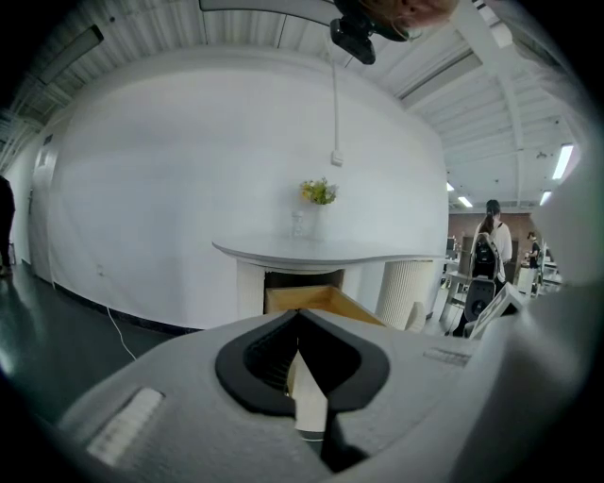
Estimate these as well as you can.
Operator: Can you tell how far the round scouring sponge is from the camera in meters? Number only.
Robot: Round scouring sponge not found
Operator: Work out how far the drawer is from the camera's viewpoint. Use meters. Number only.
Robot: 0.433
